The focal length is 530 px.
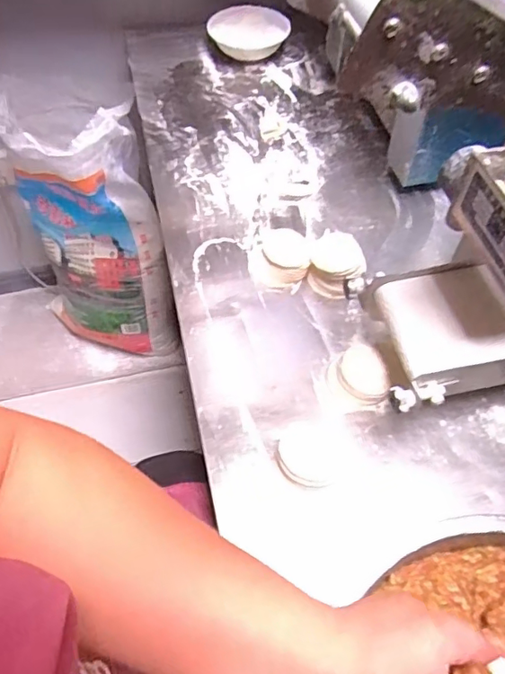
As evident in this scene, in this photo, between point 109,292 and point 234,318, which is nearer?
point 234,318

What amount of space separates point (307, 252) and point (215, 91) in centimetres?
46.7

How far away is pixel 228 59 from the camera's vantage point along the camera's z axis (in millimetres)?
1069

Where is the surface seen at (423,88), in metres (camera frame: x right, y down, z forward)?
(0.093, -0.135, 0.287)

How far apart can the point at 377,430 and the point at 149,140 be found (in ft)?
2.147

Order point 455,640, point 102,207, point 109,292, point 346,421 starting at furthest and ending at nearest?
point 109,292 > point 102,207 > point 346,421 > point 455,640

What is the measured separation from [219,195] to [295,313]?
0.865 feet

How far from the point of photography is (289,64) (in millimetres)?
1097

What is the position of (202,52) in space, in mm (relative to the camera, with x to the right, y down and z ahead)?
(-105, -598, 1110)

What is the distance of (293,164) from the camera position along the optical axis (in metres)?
0.915

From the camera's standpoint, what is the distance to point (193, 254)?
0.795 m

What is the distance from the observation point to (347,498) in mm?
586

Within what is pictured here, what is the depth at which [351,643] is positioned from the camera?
0.875 ft

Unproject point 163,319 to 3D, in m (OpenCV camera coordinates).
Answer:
(-0.258, -0.050, 1.521)

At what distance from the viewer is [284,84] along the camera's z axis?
105.6 cm

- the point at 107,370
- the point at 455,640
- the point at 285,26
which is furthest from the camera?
the point at 107,370

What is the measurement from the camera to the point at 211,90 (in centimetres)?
103.7

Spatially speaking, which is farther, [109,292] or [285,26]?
[109,292]

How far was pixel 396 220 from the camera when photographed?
848 mm

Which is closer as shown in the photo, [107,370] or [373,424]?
[373,424]

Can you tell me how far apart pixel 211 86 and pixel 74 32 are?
374 mm

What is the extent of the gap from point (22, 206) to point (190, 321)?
1.047m

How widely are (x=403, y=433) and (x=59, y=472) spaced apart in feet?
1.478
